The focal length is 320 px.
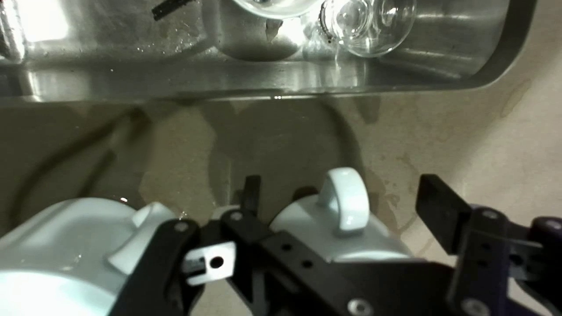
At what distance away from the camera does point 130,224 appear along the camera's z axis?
0.17 metres

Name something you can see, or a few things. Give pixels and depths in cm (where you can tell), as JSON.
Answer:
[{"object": "counter", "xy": [474, 132], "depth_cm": 20.5}, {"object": "mug", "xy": [302, 224], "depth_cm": 16.8}, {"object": "pale plate", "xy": [277, 6]}, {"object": "sink", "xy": [184, 79], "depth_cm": 32.7}, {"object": "handle", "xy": [355, 199], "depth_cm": 14.5}]

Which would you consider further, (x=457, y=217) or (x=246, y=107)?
(x=246, y=107)

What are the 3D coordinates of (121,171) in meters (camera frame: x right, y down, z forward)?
(-0.092, 0.007, 0.184)

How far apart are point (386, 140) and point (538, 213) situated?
140 millimetres

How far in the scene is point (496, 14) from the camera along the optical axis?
0.681 feet

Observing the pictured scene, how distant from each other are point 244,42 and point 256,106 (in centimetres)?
18.7

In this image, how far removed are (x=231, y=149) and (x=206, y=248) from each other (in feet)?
0.28

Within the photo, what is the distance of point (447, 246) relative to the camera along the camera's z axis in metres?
0.14

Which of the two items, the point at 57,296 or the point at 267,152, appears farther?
the point at 267,152

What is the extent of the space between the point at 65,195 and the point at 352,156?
0.557ft

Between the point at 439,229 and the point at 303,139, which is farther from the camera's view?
the point at 303,139

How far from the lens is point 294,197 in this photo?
20.5 centimetres

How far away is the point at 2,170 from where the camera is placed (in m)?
0.17

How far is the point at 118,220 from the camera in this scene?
0.554 ft

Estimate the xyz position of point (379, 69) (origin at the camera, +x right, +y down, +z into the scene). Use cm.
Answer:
(9.7, -9.1, 32.5)

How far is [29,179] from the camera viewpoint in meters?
0.18

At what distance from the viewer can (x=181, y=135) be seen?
0.595 ft
